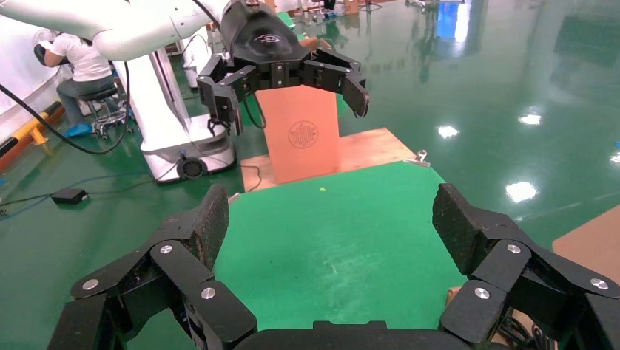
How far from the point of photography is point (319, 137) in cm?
153.0

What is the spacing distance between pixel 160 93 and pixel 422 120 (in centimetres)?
158.7

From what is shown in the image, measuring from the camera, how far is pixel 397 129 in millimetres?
2045

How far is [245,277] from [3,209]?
2203 mm

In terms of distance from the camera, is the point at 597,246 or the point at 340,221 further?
the point at 340,221

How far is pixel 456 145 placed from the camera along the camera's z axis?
6.127ft

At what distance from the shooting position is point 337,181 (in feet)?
2.84

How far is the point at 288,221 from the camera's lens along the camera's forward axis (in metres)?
0.76

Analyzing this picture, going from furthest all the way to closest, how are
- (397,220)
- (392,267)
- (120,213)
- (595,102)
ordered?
(595,102), (120,213), (397,220), (392,267)

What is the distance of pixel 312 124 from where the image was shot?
4.880 ft

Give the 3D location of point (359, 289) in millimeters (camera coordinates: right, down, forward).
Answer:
(91, 212, 592)

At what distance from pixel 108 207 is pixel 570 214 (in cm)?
240.2

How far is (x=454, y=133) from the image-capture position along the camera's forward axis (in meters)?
1.98

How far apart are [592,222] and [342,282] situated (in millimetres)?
407

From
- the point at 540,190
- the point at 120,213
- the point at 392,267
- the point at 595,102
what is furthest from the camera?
the point at 595,102

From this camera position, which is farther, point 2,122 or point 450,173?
point 2,122

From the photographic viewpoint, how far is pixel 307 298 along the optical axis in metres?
0.58

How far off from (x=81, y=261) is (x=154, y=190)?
0.58m

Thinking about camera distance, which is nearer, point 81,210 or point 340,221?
point 340,221

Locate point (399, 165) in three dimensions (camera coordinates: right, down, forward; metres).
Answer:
(0.244, -0.027, 0.883)

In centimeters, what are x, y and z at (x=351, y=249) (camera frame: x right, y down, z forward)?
(8.8, 15.7, 67.3)

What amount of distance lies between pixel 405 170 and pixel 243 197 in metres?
0.44

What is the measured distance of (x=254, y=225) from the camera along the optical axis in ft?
2.48
